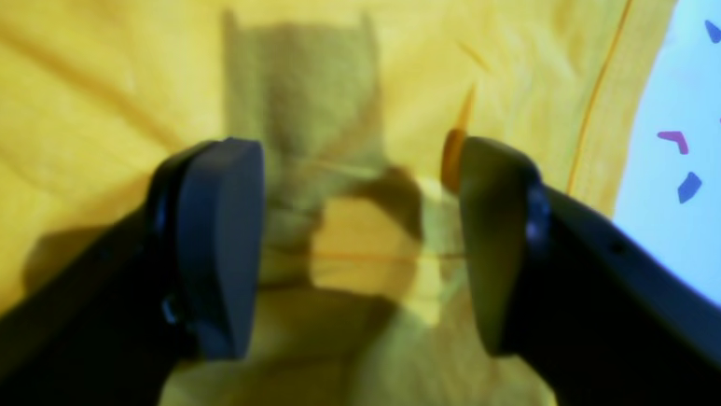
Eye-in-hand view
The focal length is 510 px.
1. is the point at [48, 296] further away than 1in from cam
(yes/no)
Yes
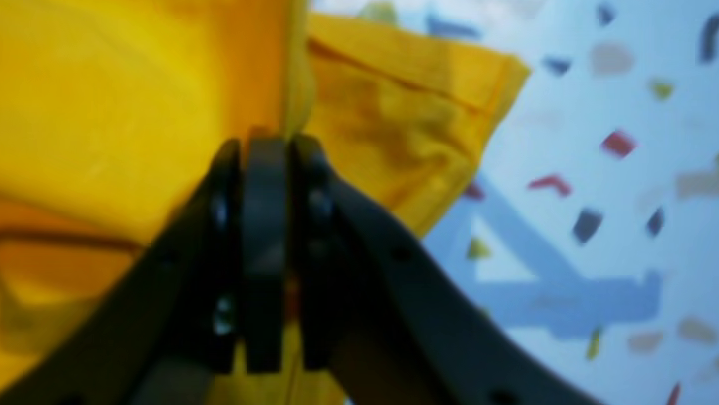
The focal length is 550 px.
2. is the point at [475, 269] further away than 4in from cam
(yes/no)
Yes
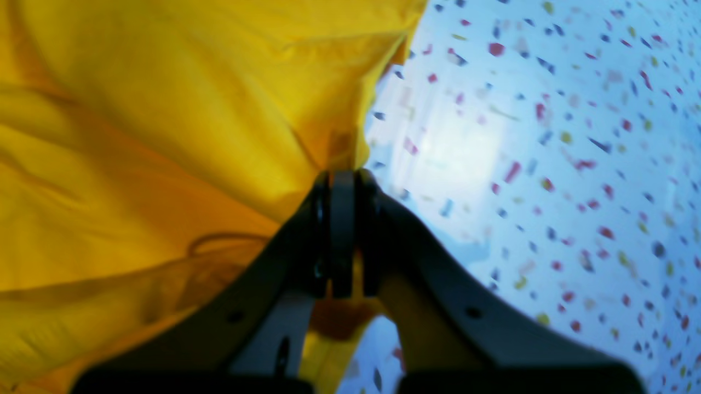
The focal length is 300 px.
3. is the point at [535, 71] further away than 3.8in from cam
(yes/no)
Yes
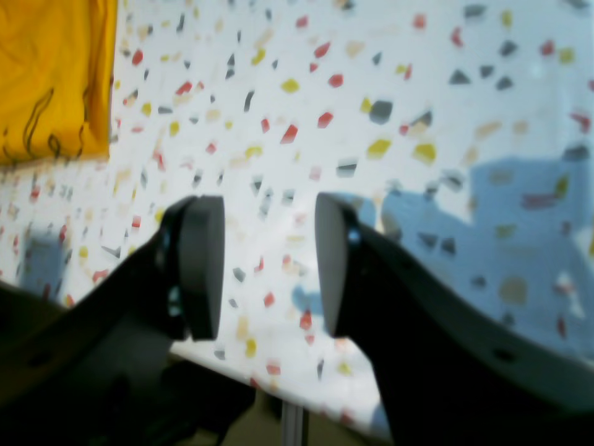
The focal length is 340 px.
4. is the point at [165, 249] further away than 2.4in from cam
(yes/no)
Yes
